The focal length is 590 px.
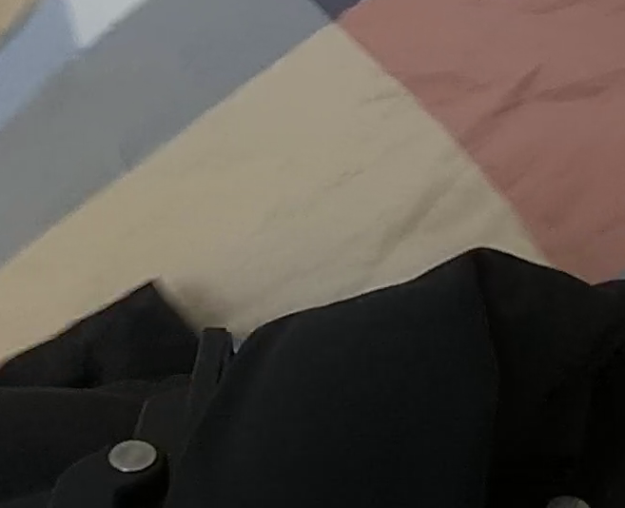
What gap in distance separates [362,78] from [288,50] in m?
0.065

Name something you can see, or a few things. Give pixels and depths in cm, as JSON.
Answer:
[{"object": "checked quilt", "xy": [556, 28], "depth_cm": 29.7}]

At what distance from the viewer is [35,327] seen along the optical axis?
42.9 cm

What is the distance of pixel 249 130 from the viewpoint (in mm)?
379

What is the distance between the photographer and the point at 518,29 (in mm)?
307

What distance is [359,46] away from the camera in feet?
1.167

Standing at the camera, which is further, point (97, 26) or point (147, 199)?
point (97, 26)

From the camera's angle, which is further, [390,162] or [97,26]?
[97,26]

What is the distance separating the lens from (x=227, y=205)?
0.371 meters

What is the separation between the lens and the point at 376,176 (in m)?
0.327

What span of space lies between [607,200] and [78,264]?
1.187 ft

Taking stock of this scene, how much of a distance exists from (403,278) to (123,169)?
0.780 feet

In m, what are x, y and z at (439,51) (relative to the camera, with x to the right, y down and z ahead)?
(0.077, -0.118, 0.328)

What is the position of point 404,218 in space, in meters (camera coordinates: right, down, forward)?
(0.050, -0.019, 0.313)

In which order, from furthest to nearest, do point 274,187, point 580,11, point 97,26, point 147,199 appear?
point 97,26 → point 147,199 → point 274,187 → point 580,11

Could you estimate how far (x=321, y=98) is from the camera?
0.359 meters

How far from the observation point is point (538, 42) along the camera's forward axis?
300 millimetres
